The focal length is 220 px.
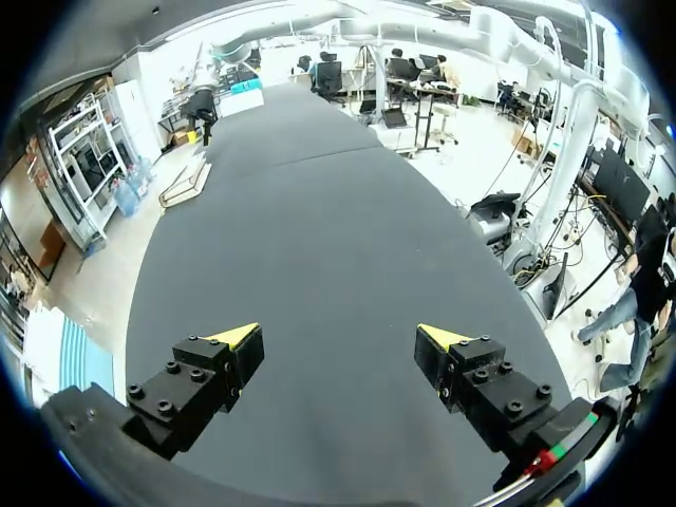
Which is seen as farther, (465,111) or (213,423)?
(465,111)

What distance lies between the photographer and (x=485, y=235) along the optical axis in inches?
38.46

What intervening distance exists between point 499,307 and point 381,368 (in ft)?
0.659

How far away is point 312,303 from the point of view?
0.303 m

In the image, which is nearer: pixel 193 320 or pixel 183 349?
pixel 183 349

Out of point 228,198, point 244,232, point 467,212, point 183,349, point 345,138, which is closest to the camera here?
point 183,349

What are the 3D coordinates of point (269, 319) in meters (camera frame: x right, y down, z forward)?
(-0.094, 0.094, 0.290)

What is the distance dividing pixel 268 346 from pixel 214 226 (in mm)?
298

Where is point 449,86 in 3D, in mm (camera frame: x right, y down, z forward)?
(1060, -1570, 1492)

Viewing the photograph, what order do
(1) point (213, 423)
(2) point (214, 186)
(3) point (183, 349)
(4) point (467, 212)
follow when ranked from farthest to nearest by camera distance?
(4) point (467, 212), (2) point (214, 186), (1) point (213, 423), (3) point (183, 349)

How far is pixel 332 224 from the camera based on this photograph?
15.79 inches

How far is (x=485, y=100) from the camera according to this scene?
163.09 inches

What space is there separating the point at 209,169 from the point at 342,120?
0.543 metres

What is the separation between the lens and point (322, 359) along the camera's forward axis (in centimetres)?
25.1

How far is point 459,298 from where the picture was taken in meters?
0.287

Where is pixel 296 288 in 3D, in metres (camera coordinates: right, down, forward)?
(-0.060, 0.055, 0.319)

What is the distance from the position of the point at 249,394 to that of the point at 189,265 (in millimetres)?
271

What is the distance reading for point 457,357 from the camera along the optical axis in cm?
6.5

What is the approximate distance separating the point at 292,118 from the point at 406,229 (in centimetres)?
82.6

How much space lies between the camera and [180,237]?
418 mm

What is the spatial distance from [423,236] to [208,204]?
0.494 meters

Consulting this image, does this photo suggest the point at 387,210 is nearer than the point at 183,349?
No

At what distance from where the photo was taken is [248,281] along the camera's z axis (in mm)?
333
